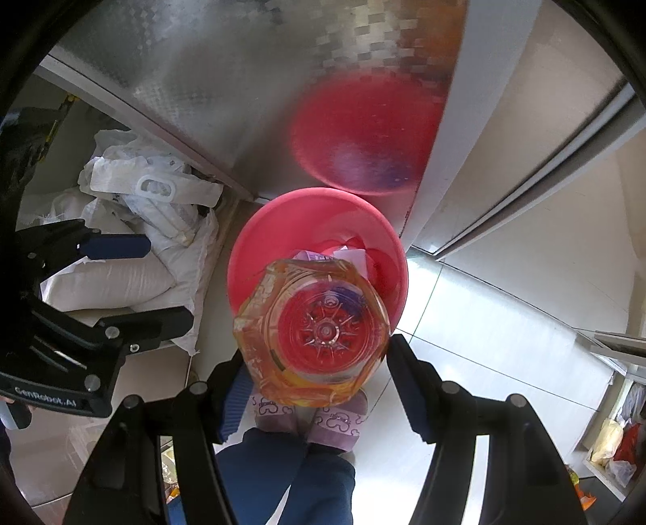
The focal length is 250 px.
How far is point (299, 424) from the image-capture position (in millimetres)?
497

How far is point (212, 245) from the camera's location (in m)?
0.466

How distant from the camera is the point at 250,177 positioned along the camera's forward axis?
0.335 metres

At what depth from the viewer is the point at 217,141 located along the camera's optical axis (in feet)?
0.753

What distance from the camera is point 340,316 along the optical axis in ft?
0.295

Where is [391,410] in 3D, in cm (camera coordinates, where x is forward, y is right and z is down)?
(48.2, 15.1, 30.4)

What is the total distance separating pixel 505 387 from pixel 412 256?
1.379 ft

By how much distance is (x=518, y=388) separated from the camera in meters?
0.434

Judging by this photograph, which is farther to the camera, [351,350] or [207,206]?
[207,206]

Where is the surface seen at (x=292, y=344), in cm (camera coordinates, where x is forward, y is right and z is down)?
(8.8, -1.2, 2.5)

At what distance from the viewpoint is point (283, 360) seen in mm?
87

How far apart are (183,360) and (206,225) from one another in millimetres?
323

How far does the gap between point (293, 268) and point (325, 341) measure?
31 mm

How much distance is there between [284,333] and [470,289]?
0.526 metres

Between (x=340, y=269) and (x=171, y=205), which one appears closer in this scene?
(x=340, y=269)

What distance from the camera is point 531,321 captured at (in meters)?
0.442

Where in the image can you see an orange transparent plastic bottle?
[313,331]

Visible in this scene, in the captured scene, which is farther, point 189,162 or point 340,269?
point 189,162
